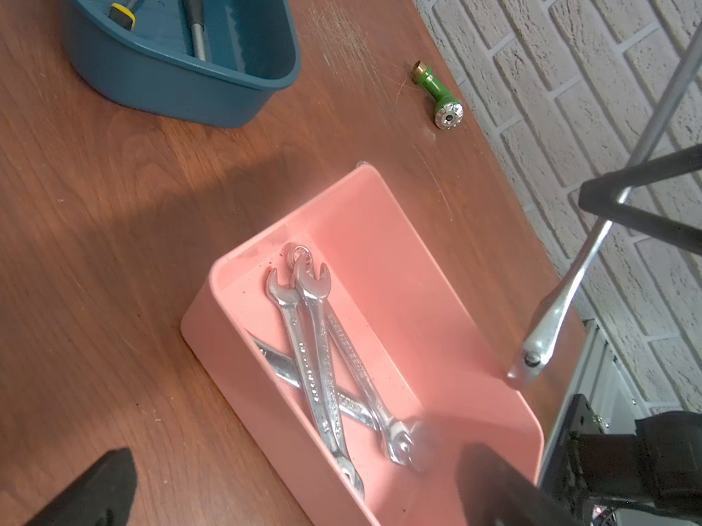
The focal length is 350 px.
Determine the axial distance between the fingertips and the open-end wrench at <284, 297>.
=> 0.156 metres.
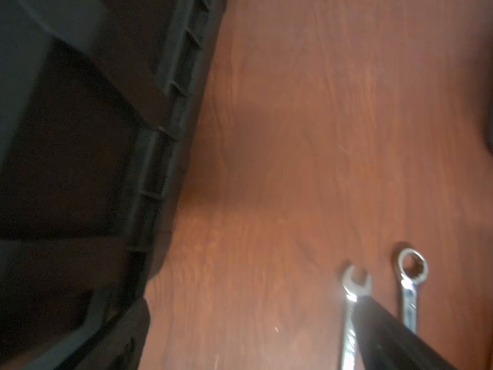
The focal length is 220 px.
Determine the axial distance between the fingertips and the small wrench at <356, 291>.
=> 0.080 metres.
